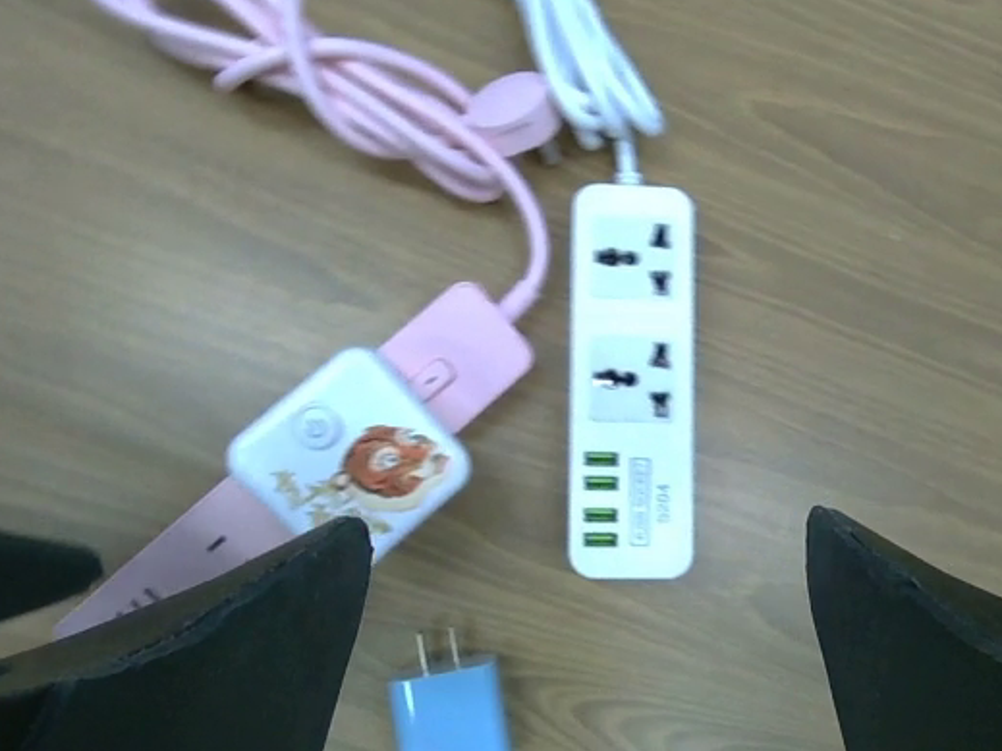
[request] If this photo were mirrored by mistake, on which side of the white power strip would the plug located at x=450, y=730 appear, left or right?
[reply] right
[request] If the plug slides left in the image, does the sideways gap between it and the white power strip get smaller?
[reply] no
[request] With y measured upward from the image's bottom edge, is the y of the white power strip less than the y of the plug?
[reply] no
